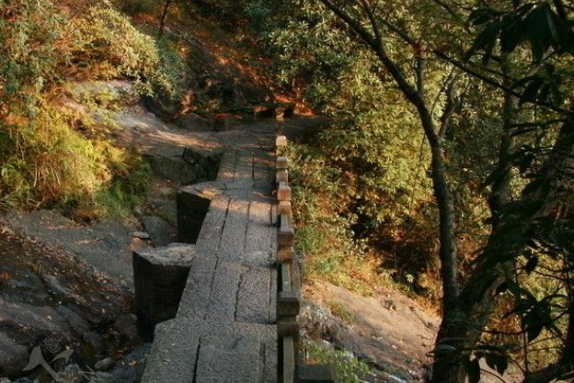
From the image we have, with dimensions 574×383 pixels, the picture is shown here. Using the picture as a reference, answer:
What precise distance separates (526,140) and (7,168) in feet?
18.5

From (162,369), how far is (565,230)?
3111mm

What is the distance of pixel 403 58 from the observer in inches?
262

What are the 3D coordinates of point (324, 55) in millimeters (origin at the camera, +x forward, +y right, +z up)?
(9820, 466, 1736)

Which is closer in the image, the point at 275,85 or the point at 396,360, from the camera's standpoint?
the point at 396,360

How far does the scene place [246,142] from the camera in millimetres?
13121

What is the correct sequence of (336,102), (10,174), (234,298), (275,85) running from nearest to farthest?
1. (234,298)
2. (10,174)
3. (336,102)
4. (275,85)

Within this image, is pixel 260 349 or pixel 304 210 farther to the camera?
pixel 304 210

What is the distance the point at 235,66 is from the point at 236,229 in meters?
6.51

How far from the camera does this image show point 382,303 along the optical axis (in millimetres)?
9447

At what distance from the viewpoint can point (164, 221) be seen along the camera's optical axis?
10439 millimetres

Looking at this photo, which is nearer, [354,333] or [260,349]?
[260,349]

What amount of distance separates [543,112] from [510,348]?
4.42ft

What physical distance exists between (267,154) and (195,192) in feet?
9.55

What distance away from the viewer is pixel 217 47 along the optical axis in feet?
44.8

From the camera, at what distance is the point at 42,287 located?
6914 mm

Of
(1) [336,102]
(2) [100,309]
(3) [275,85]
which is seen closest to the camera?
(2) [100,309]

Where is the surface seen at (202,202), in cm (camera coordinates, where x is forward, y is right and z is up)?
(933, -104, -14)

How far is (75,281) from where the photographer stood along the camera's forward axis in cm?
762

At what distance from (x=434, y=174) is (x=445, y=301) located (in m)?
0.73

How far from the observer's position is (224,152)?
12.4 meters

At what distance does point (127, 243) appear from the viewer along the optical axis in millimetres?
9329

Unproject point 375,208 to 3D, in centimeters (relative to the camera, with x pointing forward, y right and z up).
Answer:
(1035, 117, -22)
